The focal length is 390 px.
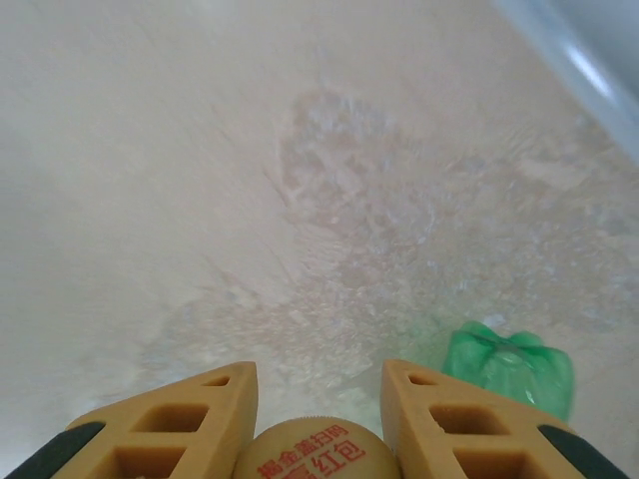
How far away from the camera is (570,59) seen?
0.270 m

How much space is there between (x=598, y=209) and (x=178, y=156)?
271 millimetres

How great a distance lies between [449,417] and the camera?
0.234 ft

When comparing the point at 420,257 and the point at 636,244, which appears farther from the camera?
the point at 636,244

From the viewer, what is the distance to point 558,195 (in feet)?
0.846

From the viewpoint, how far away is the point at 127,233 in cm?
20.5

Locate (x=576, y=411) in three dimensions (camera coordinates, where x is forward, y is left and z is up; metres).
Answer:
(0.246, -0.164, -0.110)

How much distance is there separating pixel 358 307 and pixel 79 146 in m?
0.174

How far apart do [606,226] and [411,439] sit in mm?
273

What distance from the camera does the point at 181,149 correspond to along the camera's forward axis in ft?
0.702

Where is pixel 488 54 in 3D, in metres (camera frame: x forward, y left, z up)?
(0.257, -0.113, 0.121)

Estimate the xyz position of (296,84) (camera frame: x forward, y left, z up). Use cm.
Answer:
(23.0, 1.2, 8.9)

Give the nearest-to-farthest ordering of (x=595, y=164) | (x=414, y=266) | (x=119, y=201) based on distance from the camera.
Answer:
(x=119, y=201) → (x=414, y=266) → (x=595, y=164)

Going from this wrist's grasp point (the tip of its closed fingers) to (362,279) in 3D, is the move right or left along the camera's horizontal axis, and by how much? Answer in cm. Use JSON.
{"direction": "right", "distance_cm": 2.6}

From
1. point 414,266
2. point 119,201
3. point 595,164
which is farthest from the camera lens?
point 595,164

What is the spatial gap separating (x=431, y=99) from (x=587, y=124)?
0.381ft

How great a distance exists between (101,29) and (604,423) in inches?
15.02

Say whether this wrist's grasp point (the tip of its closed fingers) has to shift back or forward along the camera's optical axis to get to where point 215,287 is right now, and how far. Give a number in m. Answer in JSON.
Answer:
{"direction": "forward", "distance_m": 0.117}

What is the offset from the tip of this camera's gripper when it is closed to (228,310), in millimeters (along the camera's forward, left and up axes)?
(117, 48, -6)

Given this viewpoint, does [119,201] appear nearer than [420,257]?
Yes

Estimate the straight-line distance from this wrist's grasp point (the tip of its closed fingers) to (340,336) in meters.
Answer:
0.130

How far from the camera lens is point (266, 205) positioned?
22.0 centimetres

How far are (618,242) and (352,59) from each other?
0.707 ft

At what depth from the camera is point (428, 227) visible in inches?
9.36

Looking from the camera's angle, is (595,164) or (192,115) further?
(595,164)

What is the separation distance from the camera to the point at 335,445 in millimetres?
70

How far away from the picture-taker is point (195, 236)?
0.211 meters
